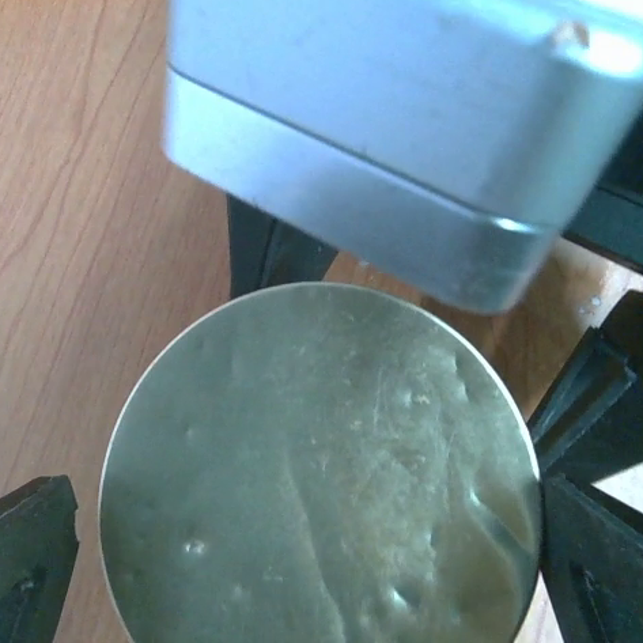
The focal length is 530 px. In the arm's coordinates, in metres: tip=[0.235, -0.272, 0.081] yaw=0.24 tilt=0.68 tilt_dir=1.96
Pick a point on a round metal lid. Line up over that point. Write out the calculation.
Round metal lid: pixel (321, 476)
Where the gripper would land: (306, 510)
Error right in the image ≈ 0.002 m
Error up in the image ≈ 0.006 m
Image right, in the arm's axes = (cos(yaw), sin(yaw)) = (cos(0.24), sin(0.24)) = (0.971, 0.238)
Image up, in the arm's axes = (-sin(yaw), cos(yaw)) = (-0.238, 0.971)
Move = error right × image right + error up × image up = 0.002 × (0.971, 0.238) + 0.006 × (-0.238, 0.971) = (0.001, 0.006) m
Goal = tip + move = (0.235, -0.272) + (0.001, 0.006) = (0.236, -0.266) m
Length of the move = √(0.001² + 0.006²) = 0.006 m
Lined up to begin with (within 0.02 m)? 0.006 < 0.02, so yes
